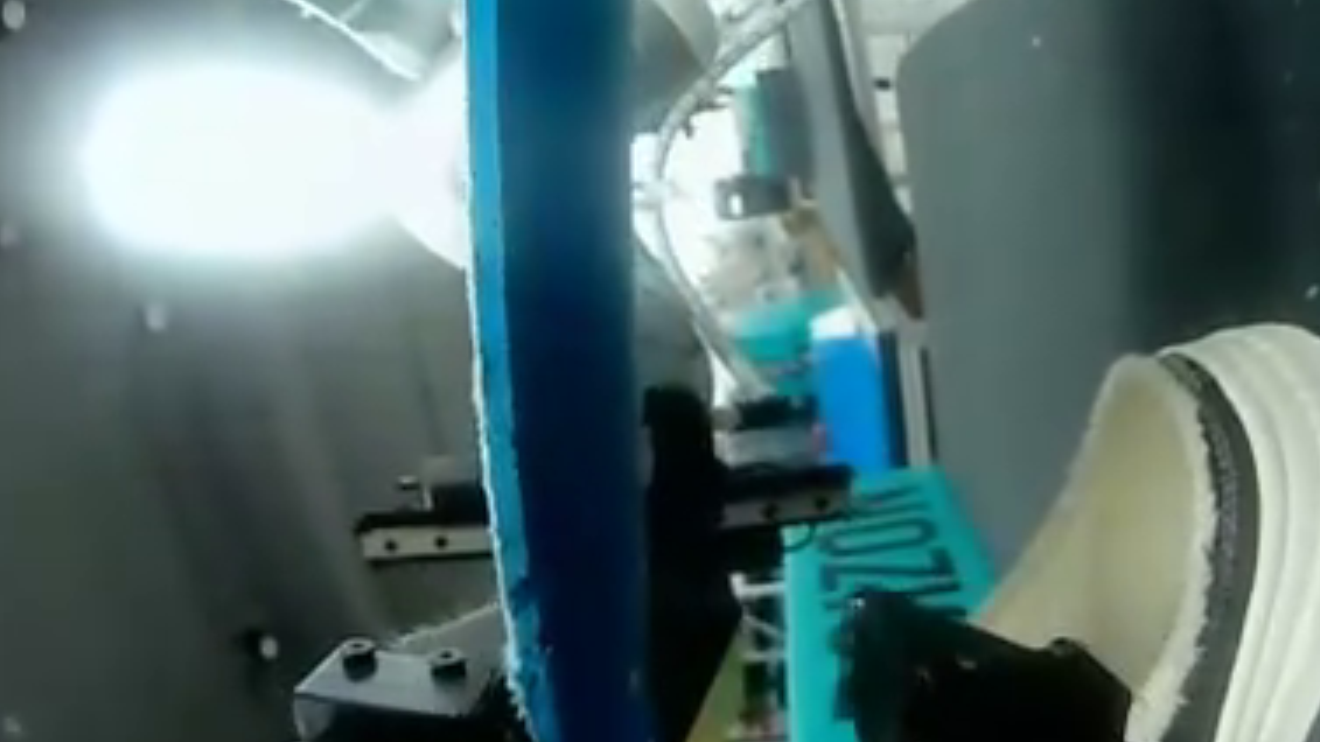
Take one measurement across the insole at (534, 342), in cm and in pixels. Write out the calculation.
Actual size: about 1.4 cm
Opposite edges: (475, 346), (633, 337)
Size in the image = sqrt((633 - 475)^2 + (346 - 337)^2) = 158 px
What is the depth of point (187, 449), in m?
2.38
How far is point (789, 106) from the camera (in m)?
2.17
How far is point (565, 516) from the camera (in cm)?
6.4
